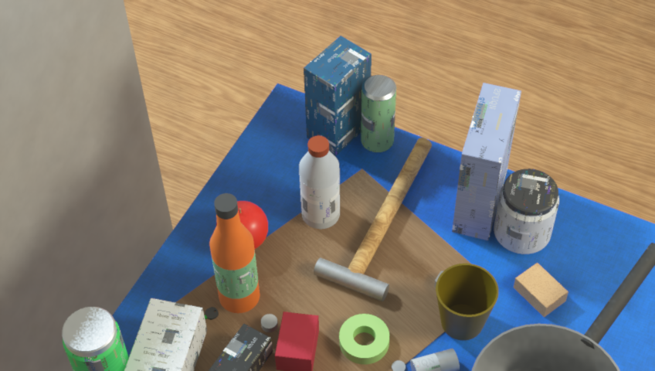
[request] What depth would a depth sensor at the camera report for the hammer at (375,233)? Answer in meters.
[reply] 1.70
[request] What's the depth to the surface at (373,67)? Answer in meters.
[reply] 2.85
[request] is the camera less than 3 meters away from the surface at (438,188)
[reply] Yes.
